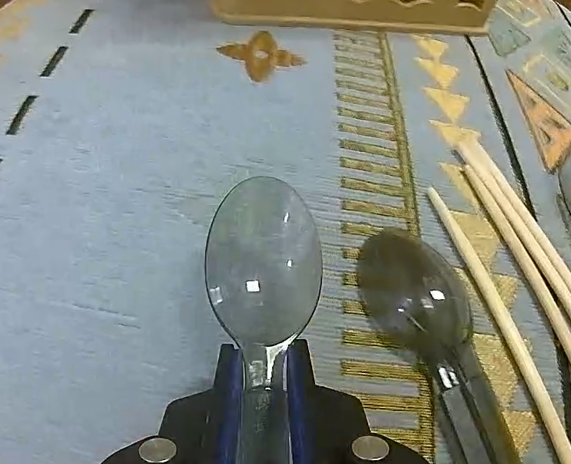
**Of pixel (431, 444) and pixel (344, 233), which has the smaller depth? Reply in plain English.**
That would be pixel (431, 444).

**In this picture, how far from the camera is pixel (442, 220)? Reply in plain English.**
Around 184 mm.

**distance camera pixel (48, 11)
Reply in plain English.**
240 mm from the camera.

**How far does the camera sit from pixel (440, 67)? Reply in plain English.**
I'd estimate 251 mm.

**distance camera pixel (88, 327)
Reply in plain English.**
140 mm, roughly.

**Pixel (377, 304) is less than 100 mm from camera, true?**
No

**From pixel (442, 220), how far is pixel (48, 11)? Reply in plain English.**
It's about 251 mm.

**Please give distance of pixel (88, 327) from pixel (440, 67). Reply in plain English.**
Around 226 mm.

